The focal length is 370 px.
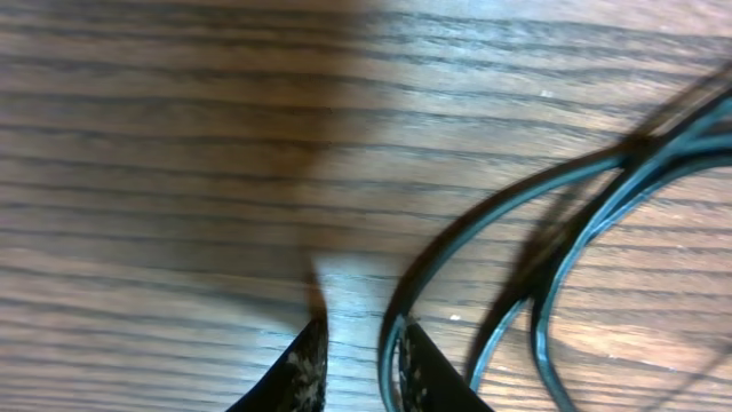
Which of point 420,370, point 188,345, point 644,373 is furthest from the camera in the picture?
point 644,373

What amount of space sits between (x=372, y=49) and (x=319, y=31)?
10 millimetres

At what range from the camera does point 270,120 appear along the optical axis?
72 millimetres

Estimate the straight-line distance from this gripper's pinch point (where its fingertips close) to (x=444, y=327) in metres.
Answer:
0.02

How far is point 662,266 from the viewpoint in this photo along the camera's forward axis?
3.85 inches

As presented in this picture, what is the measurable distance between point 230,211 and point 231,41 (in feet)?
0.11

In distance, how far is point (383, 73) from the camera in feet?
0.23

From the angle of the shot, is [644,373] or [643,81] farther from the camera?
[644,373]

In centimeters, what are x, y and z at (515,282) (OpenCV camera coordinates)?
(3.8, 1.9, 9.5)

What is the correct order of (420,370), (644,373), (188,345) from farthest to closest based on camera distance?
(644,373), (188,345), (420,370)

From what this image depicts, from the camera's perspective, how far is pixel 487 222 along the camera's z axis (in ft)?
0.28

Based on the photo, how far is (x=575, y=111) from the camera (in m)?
0.08

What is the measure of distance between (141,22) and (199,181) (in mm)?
30

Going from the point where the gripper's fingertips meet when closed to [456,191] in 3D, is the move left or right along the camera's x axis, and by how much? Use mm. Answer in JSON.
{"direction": "right", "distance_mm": 21}

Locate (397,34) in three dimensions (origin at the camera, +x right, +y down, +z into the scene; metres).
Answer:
(0.006, -0.032, 0.068)

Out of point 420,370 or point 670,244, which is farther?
point 670,244

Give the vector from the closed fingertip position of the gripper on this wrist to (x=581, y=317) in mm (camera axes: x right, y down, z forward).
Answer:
(61, -3, 7)

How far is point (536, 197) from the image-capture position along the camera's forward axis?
0.09 m

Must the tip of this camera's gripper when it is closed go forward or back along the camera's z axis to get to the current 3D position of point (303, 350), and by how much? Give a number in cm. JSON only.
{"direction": "back", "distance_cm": 2.1}

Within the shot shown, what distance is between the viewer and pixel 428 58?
7.0 cm

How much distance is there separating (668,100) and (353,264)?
0.254 feet

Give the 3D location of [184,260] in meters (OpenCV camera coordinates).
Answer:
(-0.041, 0.012, 0.083)

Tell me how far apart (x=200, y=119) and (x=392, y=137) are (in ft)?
0.12

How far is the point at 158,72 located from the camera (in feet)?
0.22

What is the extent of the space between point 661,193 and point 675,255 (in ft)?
0.07

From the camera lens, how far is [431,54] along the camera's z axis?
70 mm
